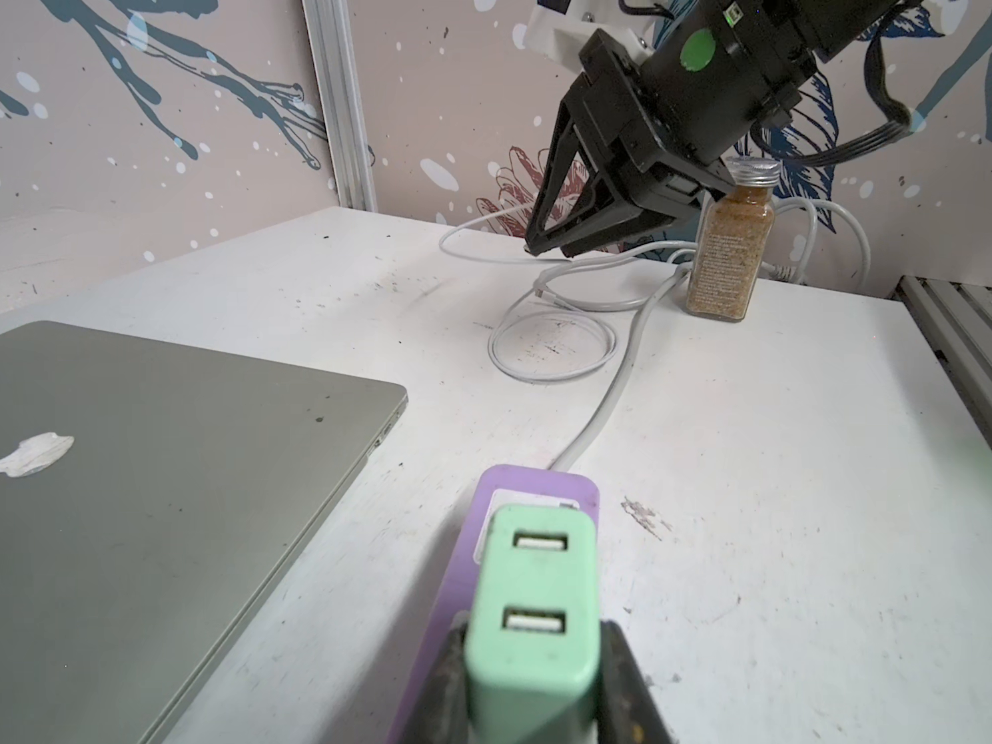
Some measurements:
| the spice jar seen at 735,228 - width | 5.0 centimetres |
